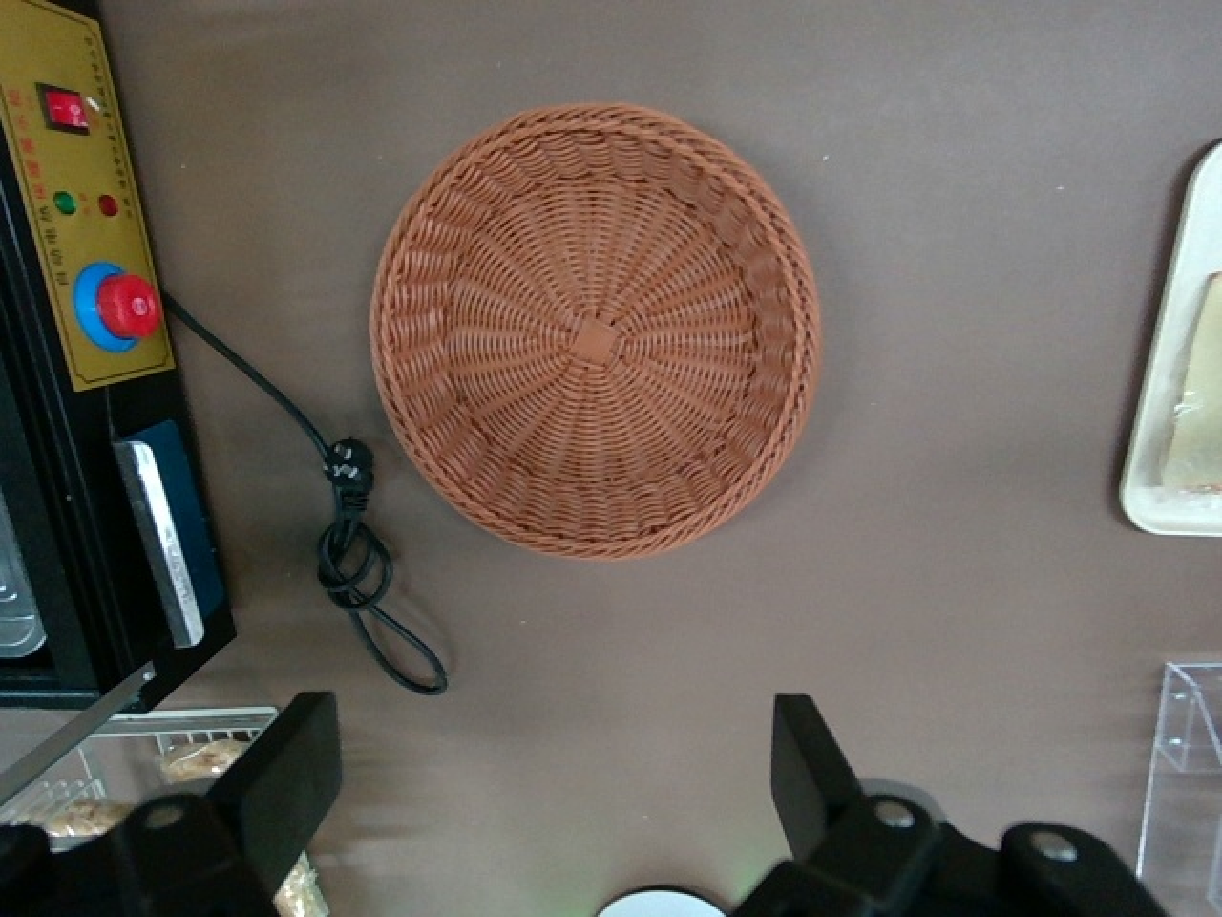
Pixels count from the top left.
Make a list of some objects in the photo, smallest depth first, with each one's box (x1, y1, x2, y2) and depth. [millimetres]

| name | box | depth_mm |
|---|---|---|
| white tray | [1121, 143, 1222, 537] | 472 |
| black and yellow machine | [0, 0, 235, 707] | 482 |
| round wicker basket | [370, 105, 819, 560] | 515 |
| packaged bread | [40, 799, 134, 839] | 601 |
| packaged bread | [158, 739, 248, 783] | 636 |

